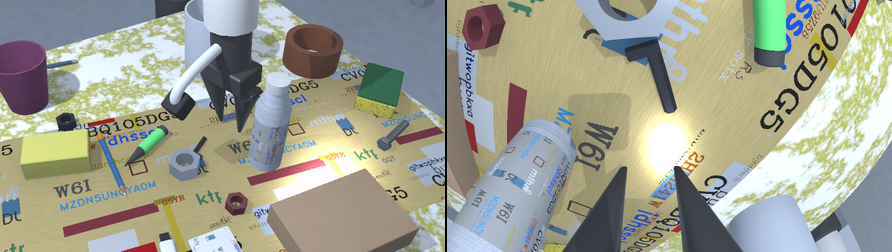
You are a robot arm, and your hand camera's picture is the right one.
- If I'm looking through this camera, how far away is the bottle located at (508, 211)?
A) 9.7 cm B) 5.9 cm
- B
- If I'm looking through this camera, how far away is the marker located at (768, 12)?
A) 19.2 cm B) 11.8 cm C) 7.2 cm D) 4.4 cm
- C
- If I'm looking through this camera, how far away is the hex key located at (657, 69)?
A) 2.3 cm B) 4.7 cm C) 9.4 cm D) 19.0 cm
- C
- If I'm looking through this camera, how far away is the mug located at (779, 244)?
A) 18.7 cm B) 26.4 cm C) 13.3 cm
- C
- If I'm looking through this camera, how far away is the spot at pixel (859, 188)?
A) 31.3 cm B) 16.0 cm C) 60.9 cm D) 118.5 cm
- D
